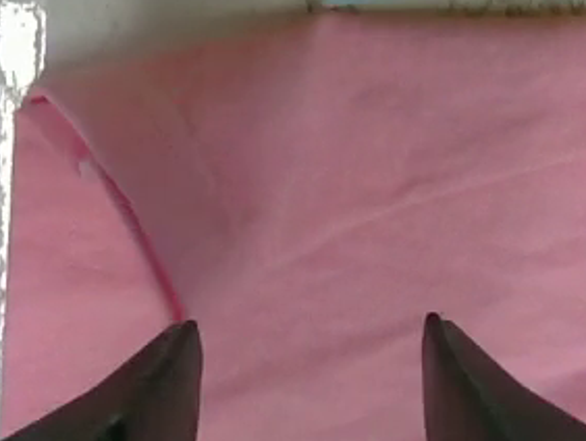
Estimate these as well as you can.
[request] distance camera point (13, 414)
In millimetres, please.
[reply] 223 mm
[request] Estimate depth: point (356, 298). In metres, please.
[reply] 0.226 m
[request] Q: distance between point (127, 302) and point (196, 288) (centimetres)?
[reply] 1.8 cm
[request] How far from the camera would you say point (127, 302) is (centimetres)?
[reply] 21.7 cm
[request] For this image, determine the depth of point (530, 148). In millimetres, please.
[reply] 219 mm
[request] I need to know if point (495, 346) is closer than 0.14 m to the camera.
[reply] nope
